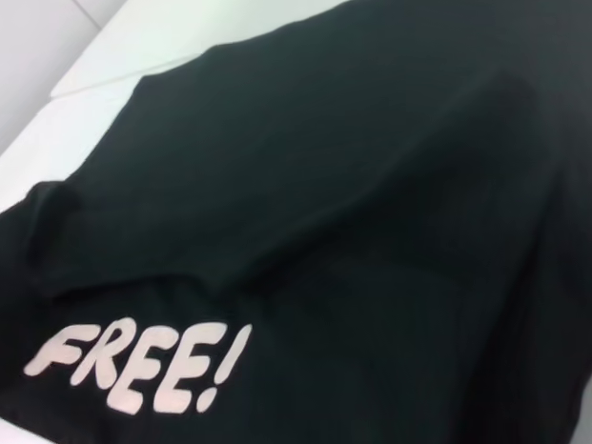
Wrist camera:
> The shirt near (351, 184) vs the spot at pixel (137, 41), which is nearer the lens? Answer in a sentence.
Comparing the shirt near (351, 184) with the spot at pixel (137, 41), the nearer to the camera is the shirt near (351, 184).
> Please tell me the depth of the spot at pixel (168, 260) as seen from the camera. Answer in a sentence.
Seen from the camera, the spot at pixel (168, 260) lies at a depth of 41.0 centimetres.
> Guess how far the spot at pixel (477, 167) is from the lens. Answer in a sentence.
Measured from the camera, the spot at pixel (477, 167) is 30.9 centimetres away.
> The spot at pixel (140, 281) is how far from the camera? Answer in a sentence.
The spot at pixel (140, 281) is at a depth of 41.3 centimetres.
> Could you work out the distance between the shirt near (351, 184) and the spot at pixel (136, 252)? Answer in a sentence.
The distance from the shirt near (351, 184) to the spot at pixel (136, 252) is 18.2 centimetres.
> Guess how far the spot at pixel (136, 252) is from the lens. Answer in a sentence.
In camera coordinates, the spot at pixel (136, 252) has a depth of 44.0 centimetres.
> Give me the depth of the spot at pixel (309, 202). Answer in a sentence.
Measured from the camera, the spot at pixel (309, 202) is 36.9 centimetres away.
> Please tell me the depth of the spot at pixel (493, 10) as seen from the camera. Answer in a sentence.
The estimated depth of the spot at pixel (493, 10) from the camera is 39.4 centimetres.
